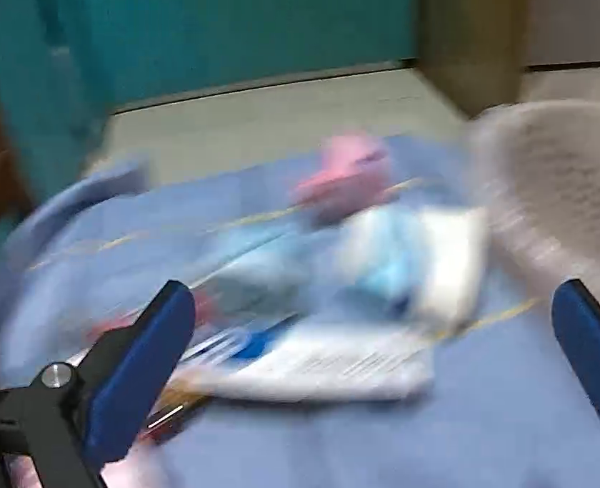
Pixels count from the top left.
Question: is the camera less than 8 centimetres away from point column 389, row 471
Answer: no

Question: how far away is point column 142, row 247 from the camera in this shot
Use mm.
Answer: Around 363 millimetres.

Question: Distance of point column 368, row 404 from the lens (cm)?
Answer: Somewhere near 23.2 centimetres.

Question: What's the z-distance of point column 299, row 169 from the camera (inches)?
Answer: Around 16.6 inches.

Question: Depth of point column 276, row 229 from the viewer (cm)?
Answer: 36.0 centimetres, roughly.

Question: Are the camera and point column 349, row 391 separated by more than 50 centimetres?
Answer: no

